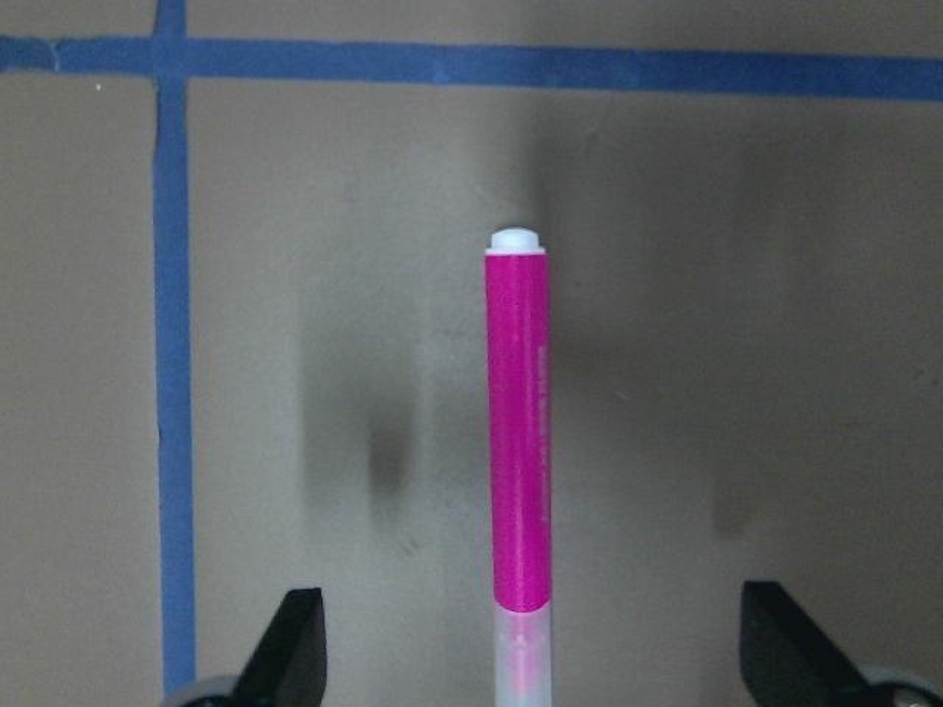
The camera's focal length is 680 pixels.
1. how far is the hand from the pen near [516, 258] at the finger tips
8.2 cm
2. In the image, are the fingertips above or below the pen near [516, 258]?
below
